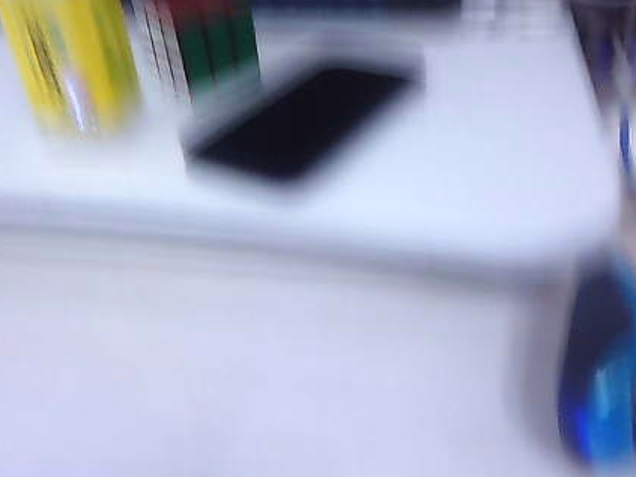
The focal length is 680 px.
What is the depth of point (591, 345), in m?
0.258
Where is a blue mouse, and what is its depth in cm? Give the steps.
Position in the image: (614, 367)
Endpoints: (603, 469), (632, 266)
Span in the image = sqrt((632 - 603)^2 + (469 - 266)^2) = 205 px
Real span: about 8.1 cm
Depth = focal length * real span / span in the image = 680 * 8.1 / 205 = 26.9 cm
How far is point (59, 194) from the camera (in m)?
0.379
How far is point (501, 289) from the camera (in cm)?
35.8
